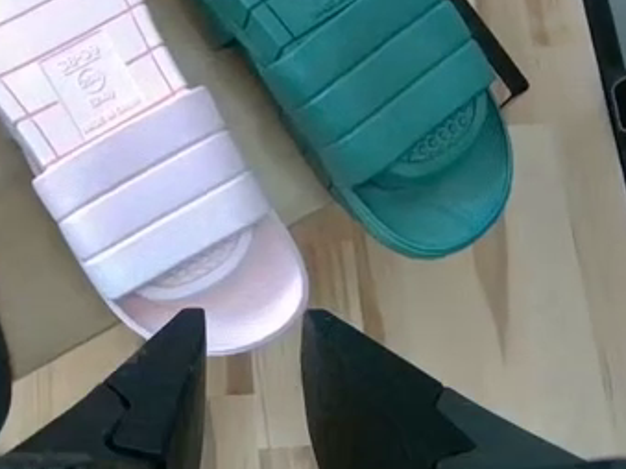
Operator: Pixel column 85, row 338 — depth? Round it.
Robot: 31 centimetres
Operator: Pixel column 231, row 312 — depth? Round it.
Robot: 30 centimetres
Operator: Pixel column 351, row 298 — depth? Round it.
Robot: 48 centimetres
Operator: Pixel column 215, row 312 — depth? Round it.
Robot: 30 centimetres
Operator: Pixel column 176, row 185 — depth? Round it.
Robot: 28 centimetres
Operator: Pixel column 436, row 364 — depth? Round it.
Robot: 48 centimetres
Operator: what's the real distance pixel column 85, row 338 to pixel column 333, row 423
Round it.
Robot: 25 centimetres
